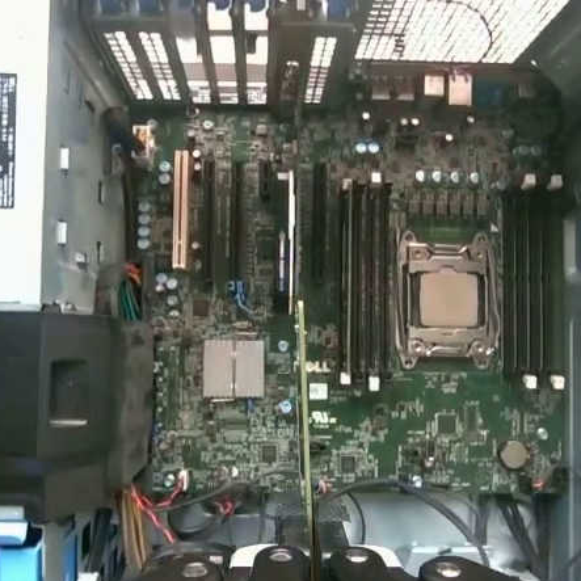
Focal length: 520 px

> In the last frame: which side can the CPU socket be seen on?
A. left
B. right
B
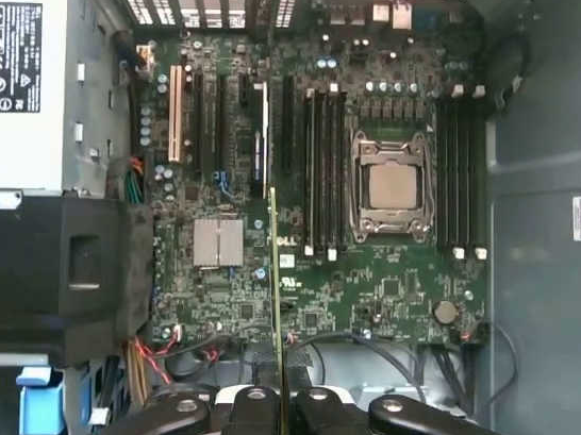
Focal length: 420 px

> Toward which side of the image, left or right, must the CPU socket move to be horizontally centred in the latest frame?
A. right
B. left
B
